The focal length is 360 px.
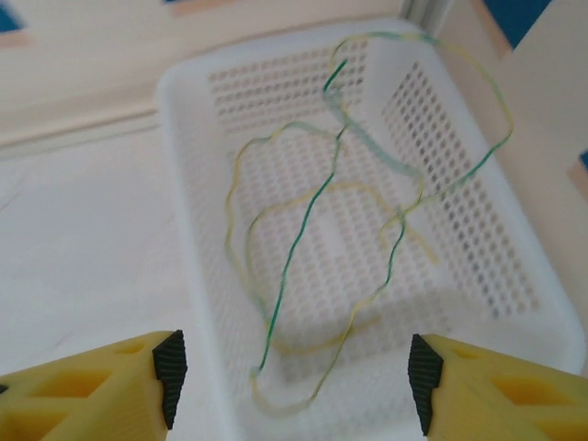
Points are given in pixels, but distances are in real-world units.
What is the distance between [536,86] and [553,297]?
0.569ft

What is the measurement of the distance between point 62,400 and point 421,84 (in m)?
0.40

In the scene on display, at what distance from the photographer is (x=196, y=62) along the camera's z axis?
34.4 centimetres

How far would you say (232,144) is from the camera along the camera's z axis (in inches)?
16.24

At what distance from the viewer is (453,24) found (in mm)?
374

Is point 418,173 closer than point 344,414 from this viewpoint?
No

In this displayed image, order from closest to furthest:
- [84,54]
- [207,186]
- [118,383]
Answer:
[118,383] < [207,186] < [84,54]

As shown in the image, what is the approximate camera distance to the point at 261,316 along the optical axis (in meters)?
0.35

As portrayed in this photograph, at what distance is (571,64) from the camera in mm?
267

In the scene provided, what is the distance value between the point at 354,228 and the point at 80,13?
32.5 centimetres

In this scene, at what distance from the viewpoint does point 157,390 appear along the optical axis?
7.9 centimetres

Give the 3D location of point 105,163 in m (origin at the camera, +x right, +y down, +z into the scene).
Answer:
(-0.216, -0.065, 0.414)

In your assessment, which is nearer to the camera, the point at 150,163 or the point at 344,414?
the point at 344,414

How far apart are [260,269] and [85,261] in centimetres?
18.4

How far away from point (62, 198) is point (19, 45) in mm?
154

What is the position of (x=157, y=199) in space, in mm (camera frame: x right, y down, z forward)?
(-149, -23, 399)

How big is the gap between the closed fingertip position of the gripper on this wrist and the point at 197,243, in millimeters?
189

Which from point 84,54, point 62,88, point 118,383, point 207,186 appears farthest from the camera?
point 62,88

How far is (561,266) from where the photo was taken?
0.32 metres

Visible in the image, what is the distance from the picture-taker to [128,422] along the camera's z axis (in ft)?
0.22

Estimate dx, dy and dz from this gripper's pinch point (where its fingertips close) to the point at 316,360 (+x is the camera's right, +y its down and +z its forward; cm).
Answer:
(2.2, 9.9, 24.6)

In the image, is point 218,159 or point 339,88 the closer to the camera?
point 218,159

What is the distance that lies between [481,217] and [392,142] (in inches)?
5.35

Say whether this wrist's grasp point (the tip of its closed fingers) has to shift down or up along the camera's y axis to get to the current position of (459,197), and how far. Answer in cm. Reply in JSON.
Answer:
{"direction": "up", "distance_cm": 5.6}

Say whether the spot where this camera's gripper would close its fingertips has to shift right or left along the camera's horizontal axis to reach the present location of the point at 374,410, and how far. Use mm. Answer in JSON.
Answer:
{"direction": "right", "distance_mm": 56}

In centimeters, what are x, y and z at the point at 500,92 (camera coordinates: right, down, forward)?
(19.7, -12.2, 33.9)

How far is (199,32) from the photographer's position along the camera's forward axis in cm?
36.9
